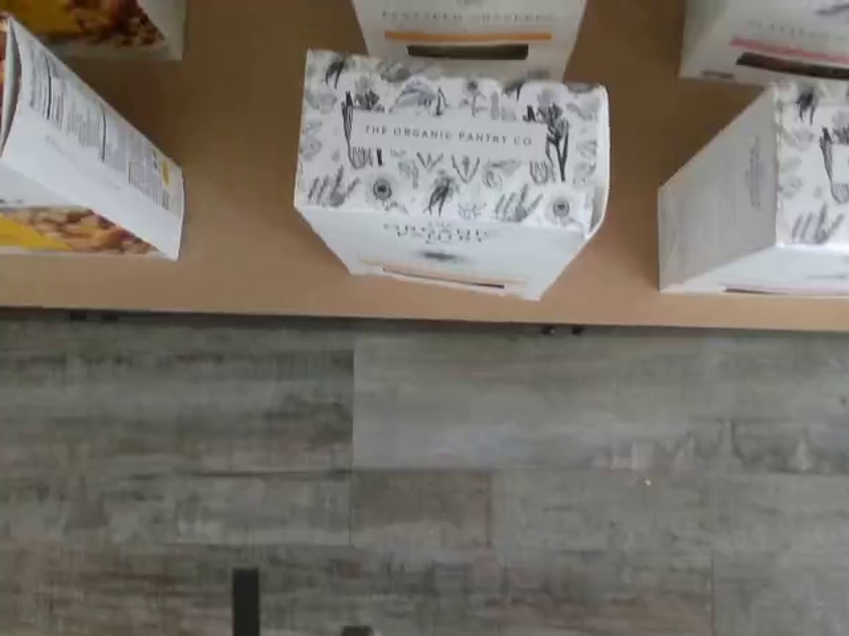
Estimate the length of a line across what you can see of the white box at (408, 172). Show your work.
Physical size ≈ 12.2 cm
Opposite edges: (299, 158), (606, 198)
Apparent size = √((606 − 299)² + (198 − 158)²) = 310 px
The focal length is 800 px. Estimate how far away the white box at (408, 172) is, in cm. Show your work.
Distance = focal length × physical size ÷ apparent size = 800 × 12.2 ÷ 310 = 31.5 cm
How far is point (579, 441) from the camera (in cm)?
55.7
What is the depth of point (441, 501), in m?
0.56
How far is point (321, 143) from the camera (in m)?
0.32
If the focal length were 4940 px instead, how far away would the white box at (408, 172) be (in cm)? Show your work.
Distance = focal length × physical size ÷ apparent size = 4940 × 12.2 ÷ 310 = 194.4 cm
